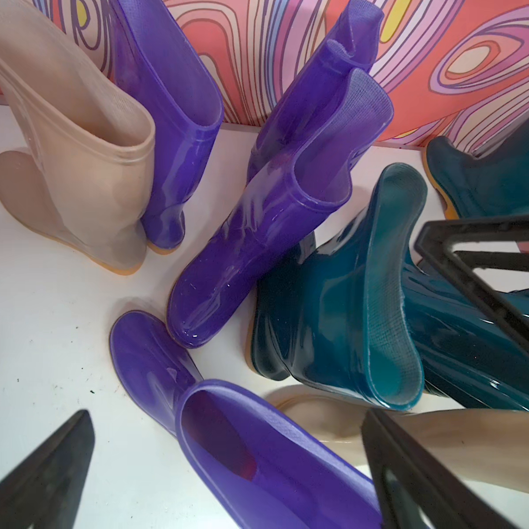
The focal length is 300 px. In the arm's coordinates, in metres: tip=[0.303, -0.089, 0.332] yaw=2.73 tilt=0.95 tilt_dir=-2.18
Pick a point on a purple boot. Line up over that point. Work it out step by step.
Purple boot: at (301, 186)
Going straight down, the gripper lands at: (163, 417)
Gap right in the image ≈ 0.078 m
Gap up in the image ≈ 0.156 m
Image right, in the arm's axes = (cos(yaw), sin(yaw)) = (cos(2.73), sin(2.73)) = (-0.916, 0.400)
Image up, in the arm's axes = (-sin(yaw), cos(yaw)) = (-0.400, -0.916)
Move = gap right × image right + gap up × image up = 0.078 × (-0.916, 0.400) + 0.156 × (-0.400, -0.916) = (-0.134, -0.112) m
Goal = tip + move = (0.303, -0.089) + (-0.134, -0.112) = (0.169, -0.201) m
Length of the move = √((-0.134)² + (-0.112)²) = 0.175 m
Already lined up (within 0.02 m)? 0.175 ≥ 0.02, so no
